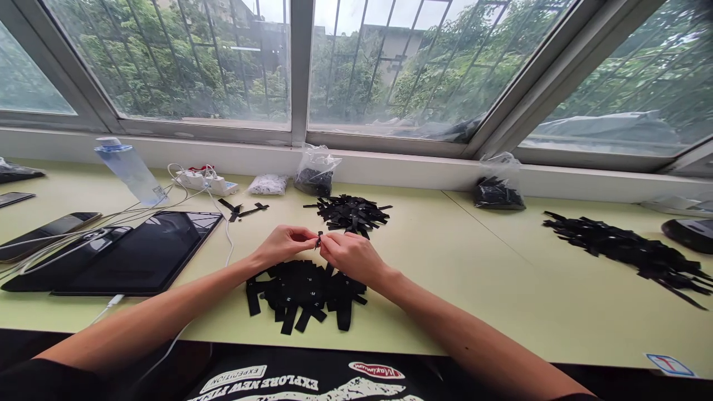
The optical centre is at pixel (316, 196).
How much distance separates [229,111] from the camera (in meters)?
4.107

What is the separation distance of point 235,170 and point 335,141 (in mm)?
452

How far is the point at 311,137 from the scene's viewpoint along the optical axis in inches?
27.01

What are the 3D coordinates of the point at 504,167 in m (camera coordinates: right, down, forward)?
(0.615, -0.127, 0.571)

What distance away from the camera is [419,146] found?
71.4cm

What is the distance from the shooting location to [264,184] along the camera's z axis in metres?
0.562

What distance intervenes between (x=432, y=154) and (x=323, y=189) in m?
0.544

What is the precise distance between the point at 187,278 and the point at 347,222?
361 millimetres

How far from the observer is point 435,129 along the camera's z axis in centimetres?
63.8

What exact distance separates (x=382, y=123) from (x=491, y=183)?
22.15 inches

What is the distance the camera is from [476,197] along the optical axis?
616 millimetres

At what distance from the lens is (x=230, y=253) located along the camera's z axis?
14.35 inches

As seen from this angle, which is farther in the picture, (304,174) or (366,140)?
(366,140)

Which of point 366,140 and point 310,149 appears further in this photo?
point 366,140

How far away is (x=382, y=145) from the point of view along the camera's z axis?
737 millimetres

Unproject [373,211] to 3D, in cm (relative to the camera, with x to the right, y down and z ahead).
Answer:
(16.5, 5.5, 51.0)

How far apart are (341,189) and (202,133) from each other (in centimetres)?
58.8

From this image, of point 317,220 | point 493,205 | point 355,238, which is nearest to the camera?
point 355,238

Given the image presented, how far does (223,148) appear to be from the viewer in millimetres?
722

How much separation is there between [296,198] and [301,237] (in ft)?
0.801

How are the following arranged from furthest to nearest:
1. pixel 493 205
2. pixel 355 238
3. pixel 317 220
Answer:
1. pixel 493 205
2. pixel 317 220
3. pixel 355 238

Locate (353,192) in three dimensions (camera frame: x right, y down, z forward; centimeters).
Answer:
(14.6, -2.2, 69.3)
